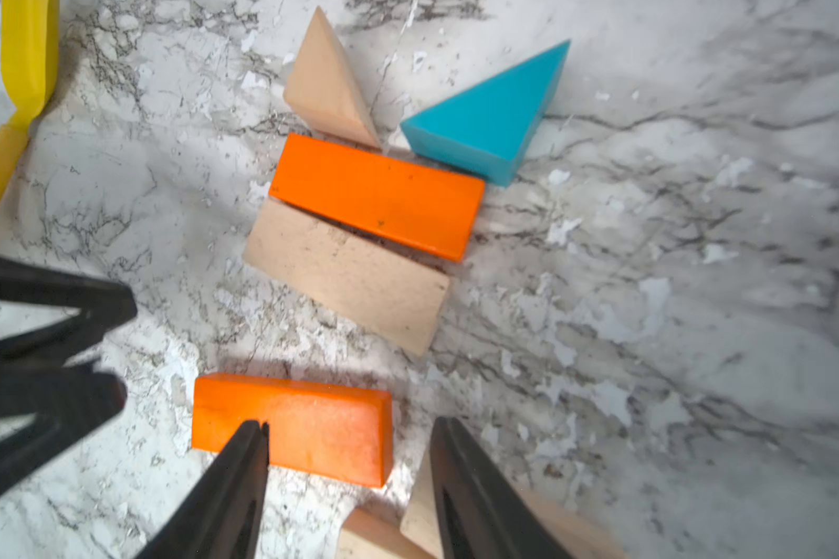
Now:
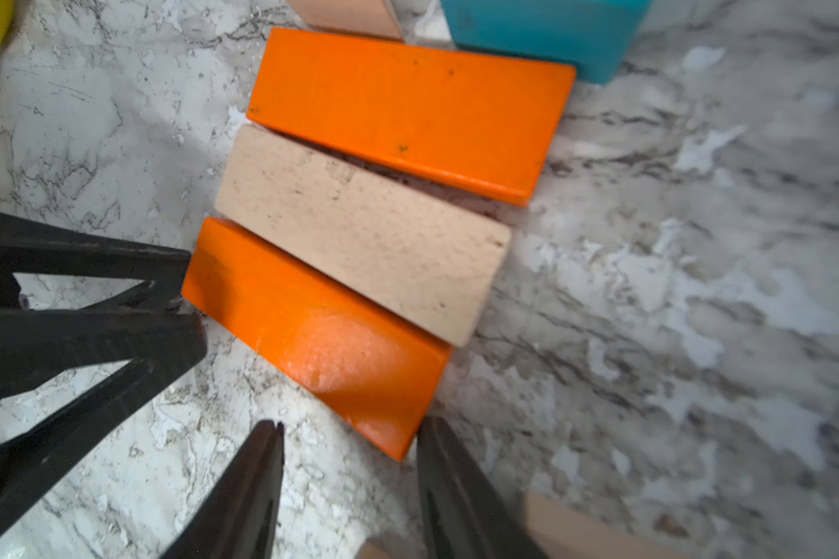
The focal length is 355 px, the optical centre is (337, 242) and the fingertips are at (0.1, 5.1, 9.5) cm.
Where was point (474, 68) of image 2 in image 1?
[425, 175]
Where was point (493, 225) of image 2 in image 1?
[439, 275]
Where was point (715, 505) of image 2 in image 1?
[576, 454]
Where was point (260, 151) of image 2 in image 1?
[279, 218]
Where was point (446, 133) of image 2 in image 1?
[408, 214]
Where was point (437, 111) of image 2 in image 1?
[403, 200]
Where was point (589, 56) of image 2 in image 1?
[493, 173]
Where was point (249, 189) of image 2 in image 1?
[270, 246]
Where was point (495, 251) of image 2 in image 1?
[440, 292]
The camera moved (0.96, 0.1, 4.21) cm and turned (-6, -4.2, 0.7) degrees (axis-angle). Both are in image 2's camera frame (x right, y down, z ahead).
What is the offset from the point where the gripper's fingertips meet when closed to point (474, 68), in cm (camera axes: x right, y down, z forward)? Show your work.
In image 1: (425, 175)
Lens distortion: small
With the camera's turn undone = (425, 175) rotated by (6, 4.2, -0.7) degrees = (455, 132)
Shift in y = 132 - 68 = 64 px
Pixels from centre = 132 - 242 = -110 px
Depth = (focal length · move down - pixels from centre · move ahead) / shift = (355 · 0.1 - (-110) · 4.21) / 64 = (35.5 - (-463.1)) / 64 = 498.6 / 64 = 7.8 cm
Right of the camera ≈ 3.0 cm
Down from the camera ≈ -3.6 cm
From the fingertips = (right, down, depth) - fingertips = (3.0, -3.6, 7.8) - (0.1, 5.1, 9.5) = (2.9, -8.7, -1.7) cm
If I closed now, would that point be between the fingertips? no
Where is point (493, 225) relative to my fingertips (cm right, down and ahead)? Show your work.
In image 1: (439, 275)
Lens distortion: small
With the camera's turn undone = (439, 275) rotated by (6, 4.2, -0.7) degrees = (468, 237)
Shift in x = 468 - 493 = -25 px
Pixels from centre = 468 - 337 = 131 px
Depth = (focal length · move right - pixels from centre · move ahead) / shift = (355 · 0.96 - 131 · 4.21) / (-25) = (340.8 - 551.51) / (-25) = -210.71 / (-25) = 8.4 cm
Right of the camera = (x - centre x) · depth / focal length = (493 - 337) · 8.4 / 355 = 3.7 cm
Down from the camera = (y - centre y) · depth / focal length = (225 - 242) · 8.4 / 355 = -0.4 cm
From the fingertips = (right, down, depth) - fingertips = (3.7, -0.4, 8.4) - (0.1, 5.1, 9.5) = (3.6, -5.5, -1.1) cm
If I closed now, would that point be between the fingertips? no
